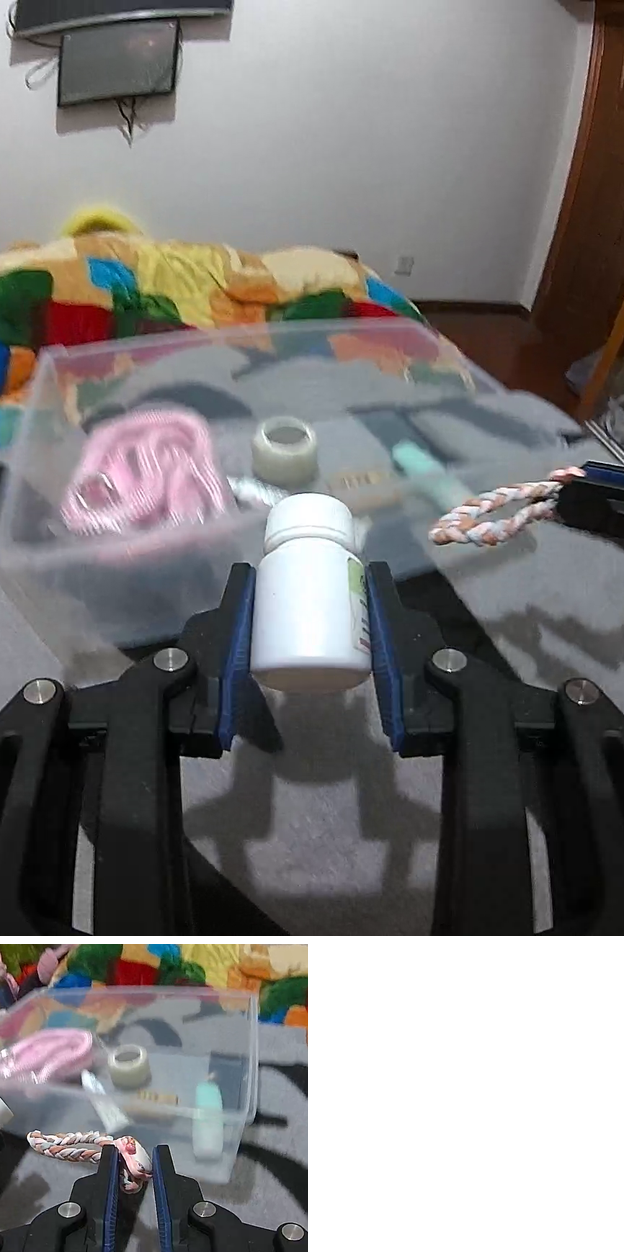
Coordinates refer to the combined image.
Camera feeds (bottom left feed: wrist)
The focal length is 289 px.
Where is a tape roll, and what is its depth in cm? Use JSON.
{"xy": [131, 1065], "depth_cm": 26.2}
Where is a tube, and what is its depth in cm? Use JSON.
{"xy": [107, 1103], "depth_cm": 16.9}
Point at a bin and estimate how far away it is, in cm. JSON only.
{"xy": [254, 1036], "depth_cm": 19.3}
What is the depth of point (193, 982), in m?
0.72
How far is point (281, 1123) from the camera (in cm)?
21.4
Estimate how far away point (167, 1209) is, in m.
0.08
